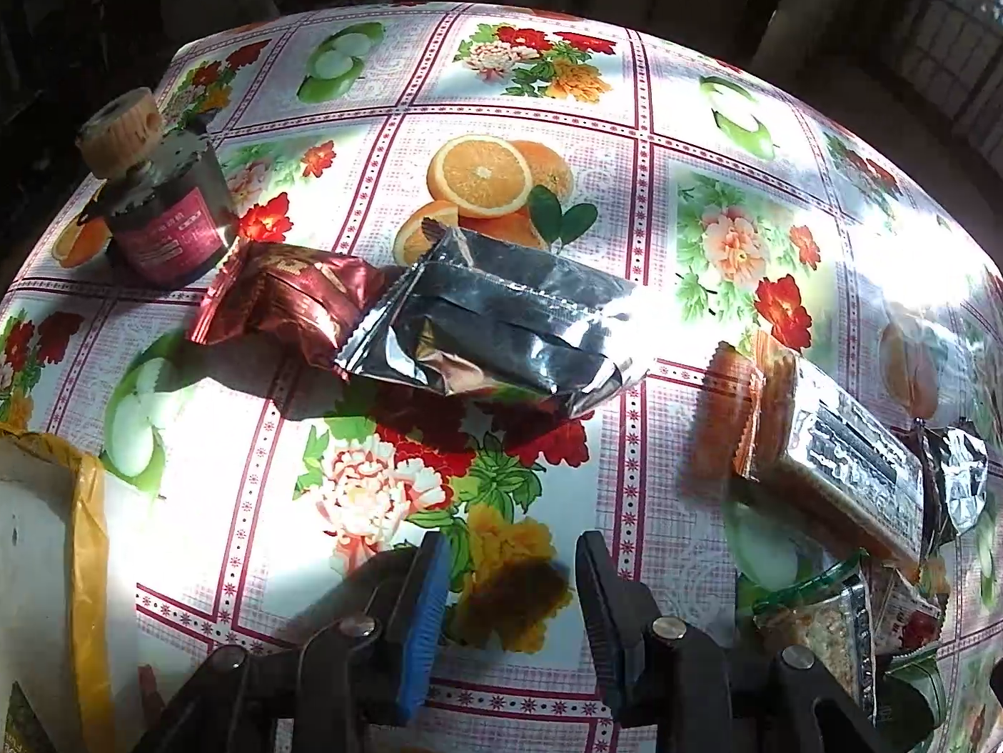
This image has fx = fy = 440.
shallower of the tabletop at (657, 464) and the red pack at (286, 300): the red pack
the silver pack at (493, 321) end-to-end length: 9.0 cm
